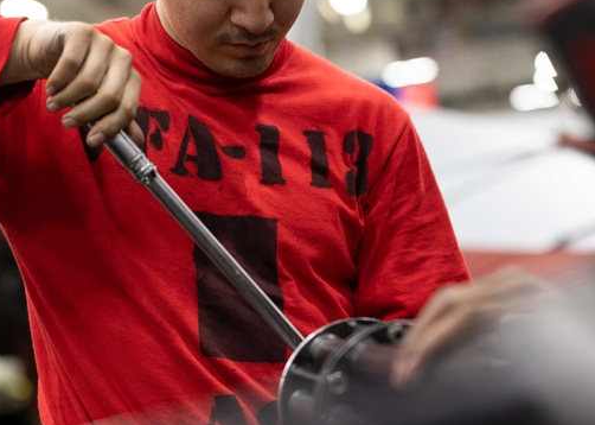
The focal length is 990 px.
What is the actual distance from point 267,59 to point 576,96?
725 mm

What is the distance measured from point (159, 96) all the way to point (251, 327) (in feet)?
1.00

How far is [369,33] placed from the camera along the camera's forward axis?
17.2 m

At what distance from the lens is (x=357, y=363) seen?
68 cm

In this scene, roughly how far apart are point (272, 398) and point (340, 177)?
0.30 meters

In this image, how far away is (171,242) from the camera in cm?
116

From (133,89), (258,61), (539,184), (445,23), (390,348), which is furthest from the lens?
(445,23)

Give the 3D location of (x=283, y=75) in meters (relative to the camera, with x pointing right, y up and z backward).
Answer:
(-0.02, 0.18, -1.30)

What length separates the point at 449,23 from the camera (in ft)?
52.3

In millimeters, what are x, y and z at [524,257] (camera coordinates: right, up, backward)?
(768, -150, -3387)

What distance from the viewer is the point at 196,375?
1.11 meters

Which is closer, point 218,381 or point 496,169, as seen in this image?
point 218,381

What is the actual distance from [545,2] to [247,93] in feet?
2.46

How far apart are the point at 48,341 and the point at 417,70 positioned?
16278 mm

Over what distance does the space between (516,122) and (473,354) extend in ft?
15.0

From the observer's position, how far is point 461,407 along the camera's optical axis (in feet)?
1.25

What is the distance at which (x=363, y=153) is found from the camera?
1.29 metres

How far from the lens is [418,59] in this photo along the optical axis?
16.5 m

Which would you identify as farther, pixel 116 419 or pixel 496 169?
pixel 496 169

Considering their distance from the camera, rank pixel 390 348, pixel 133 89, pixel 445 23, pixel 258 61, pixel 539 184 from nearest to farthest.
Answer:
pixel 390 348 < pixel 133 89 < pixel 258 61 < pixel 539 184 < pixel 445 23

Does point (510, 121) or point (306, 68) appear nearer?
point (306, 68)

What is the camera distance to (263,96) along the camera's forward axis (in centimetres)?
127

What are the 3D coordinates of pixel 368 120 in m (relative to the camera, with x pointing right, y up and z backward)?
(0.09, 0.12, -1.30)
